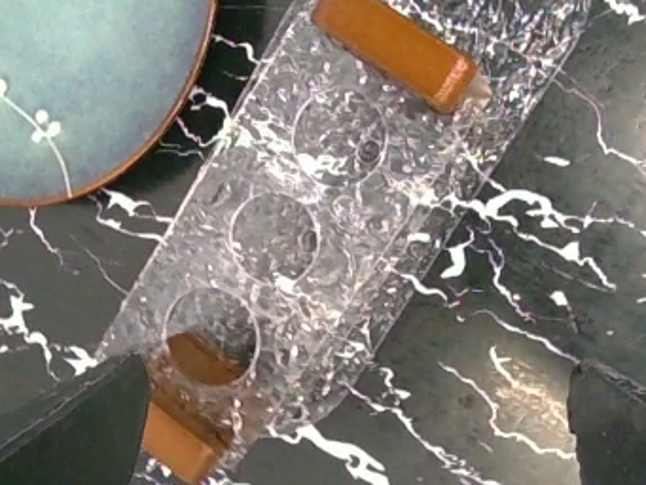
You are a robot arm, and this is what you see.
What is the Euclidean distance between the spot at [542, 211] and the spot at [457, 374] (millimetres)? A rough figure will do. Number only.
=> 83
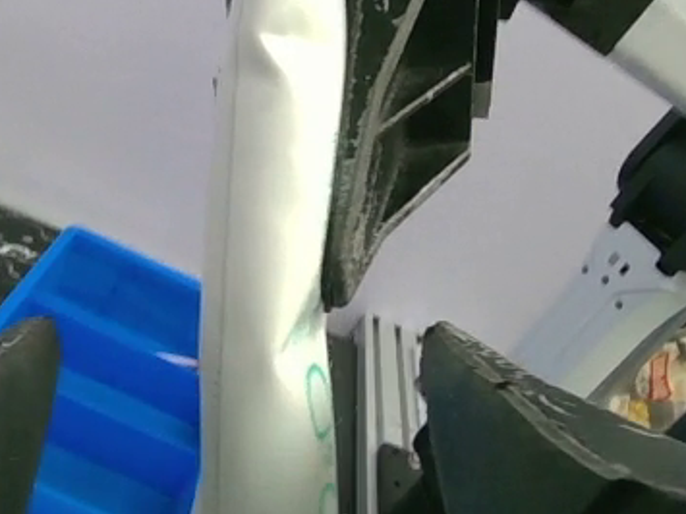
What is the Euclidean distance between the spot at [368, 159] and the spot at [171, 458] (millimetres)? A rough figure will do. Number only.
=> 464
